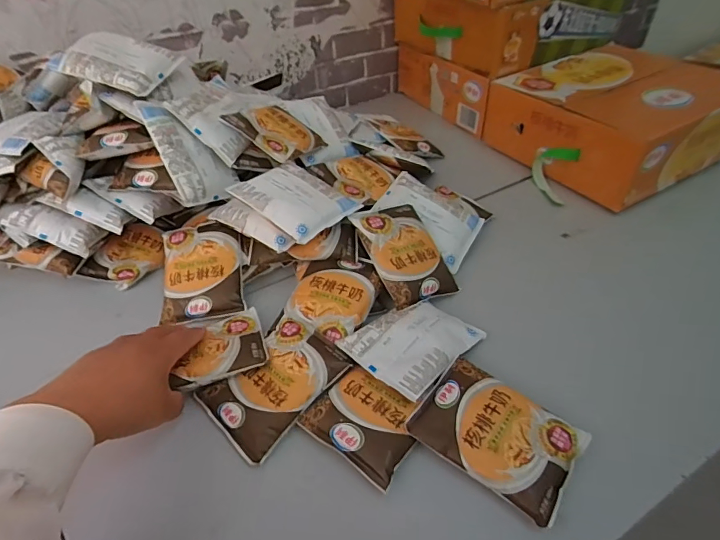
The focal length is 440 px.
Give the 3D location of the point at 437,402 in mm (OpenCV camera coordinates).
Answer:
(70, 120, 400)

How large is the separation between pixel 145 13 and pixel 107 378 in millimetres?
589

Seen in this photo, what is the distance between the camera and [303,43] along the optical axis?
812mm

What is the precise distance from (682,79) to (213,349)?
82.2cm

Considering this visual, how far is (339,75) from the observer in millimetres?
888

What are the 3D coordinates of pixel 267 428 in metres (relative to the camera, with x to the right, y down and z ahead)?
(-0.083, 0.143, 0.399)

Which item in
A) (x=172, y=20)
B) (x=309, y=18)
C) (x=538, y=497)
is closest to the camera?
(x=538, y=497)

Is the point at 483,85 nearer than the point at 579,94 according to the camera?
No

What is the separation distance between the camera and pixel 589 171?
63.3 cm

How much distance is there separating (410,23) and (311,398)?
747 mm

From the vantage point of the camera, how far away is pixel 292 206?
0.493 m

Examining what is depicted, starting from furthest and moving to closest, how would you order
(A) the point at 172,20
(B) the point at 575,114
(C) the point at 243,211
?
(A) the point at 172,20, (B) the point at 575,114, (C) the point at 243,211

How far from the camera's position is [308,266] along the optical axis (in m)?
0.532

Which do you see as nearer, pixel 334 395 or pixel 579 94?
pixel 334 395

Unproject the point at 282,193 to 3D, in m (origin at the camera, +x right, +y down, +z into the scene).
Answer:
(-0.088, -0.087, 0.507)

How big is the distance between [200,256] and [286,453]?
25.8 cm

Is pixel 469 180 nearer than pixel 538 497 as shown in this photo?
No

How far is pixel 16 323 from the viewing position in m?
0.516

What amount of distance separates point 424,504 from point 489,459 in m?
0.066

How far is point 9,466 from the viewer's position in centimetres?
25.0

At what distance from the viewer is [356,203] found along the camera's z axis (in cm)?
52.0

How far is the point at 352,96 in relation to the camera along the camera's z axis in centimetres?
93.6

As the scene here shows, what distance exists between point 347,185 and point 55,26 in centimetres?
47.0
